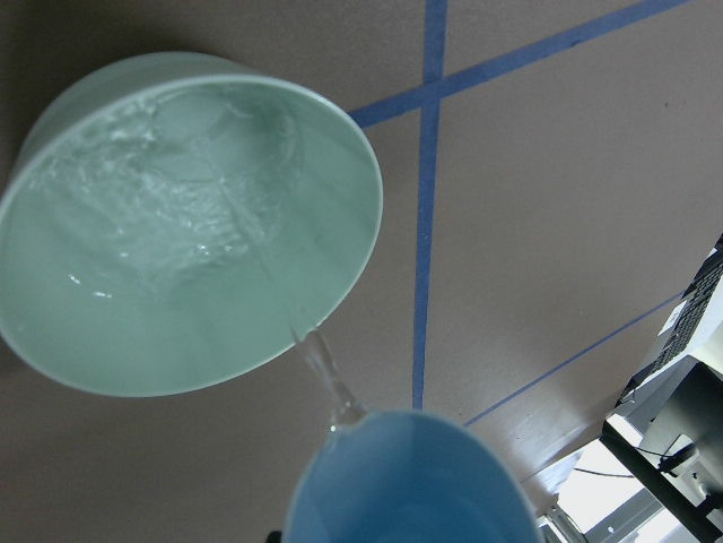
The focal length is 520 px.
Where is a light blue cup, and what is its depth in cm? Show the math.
Pixel: (400, 477)
Endpoints: (302, 477), (511, 477)
Apparent span = 511 − 302 = 209 px
Physical span ≈ 6.3 cm
Distance = focal length × physical span ÷ apparent span = 520 × 6.3 ÷ 209 = 15.7 cm
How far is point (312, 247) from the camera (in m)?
0.209
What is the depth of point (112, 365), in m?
0.178
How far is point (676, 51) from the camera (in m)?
0.293
